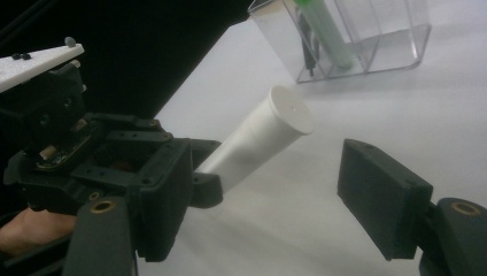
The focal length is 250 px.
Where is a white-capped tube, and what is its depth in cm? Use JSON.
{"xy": [278, 122], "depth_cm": 10.3}
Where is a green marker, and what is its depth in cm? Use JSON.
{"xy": [339, 54], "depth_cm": 23.3}
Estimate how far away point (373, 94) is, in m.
0.22
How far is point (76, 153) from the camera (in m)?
0.15
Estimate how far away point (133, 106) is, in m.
1.21
